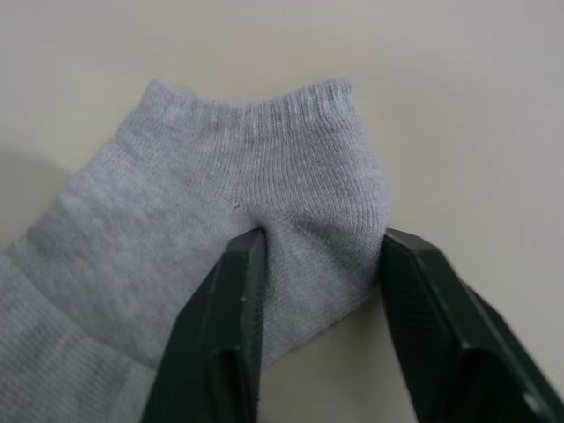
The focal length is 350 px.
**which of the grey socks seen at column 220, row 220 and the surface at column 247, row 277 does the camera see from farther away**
The grey socks seen at column 220, row 220.

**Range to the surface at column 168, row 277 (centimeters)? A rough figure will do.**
Roughly 9 centimeters.

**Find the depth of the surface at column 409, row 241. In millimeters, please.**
Roughly 79 millimeters.

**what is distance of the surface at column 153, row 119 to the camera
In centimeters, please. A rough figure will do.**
Roughly 10 centimeters.

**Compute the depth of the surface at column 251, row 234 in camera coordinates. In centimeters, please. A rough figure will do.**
Roughly 9 centimeters.

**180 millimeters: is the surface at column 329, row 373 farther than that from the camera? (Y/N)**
N.

